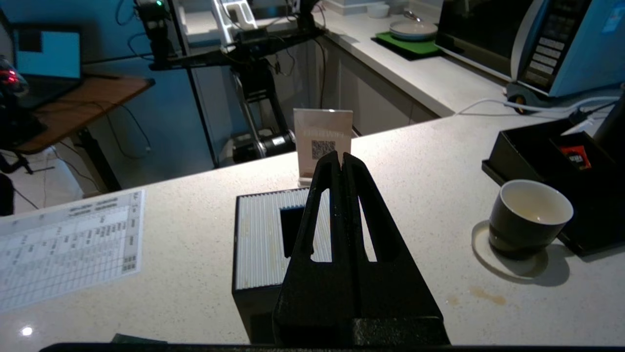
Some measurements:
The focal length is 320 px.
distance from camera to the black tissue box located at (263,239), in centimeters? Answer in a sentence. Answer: The black tissue box located at (263,239) appears at a camera distance of 33.6 cm.
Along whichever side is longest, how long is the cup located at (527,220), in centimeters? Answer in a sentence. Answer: The span of the cup located at (527,220) along its longest direction is 11.9 cm.
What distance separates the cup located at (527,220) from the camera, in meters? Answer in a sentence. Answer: The cup located at (527,220) lies at roughly 0.416 m from the camera.
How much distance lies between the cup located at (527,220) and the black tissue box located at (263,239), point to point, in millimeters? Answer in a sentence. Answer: The black tissue box located at (263,239) lies at a distance from the cup located at (527,220) of about 343 mm.
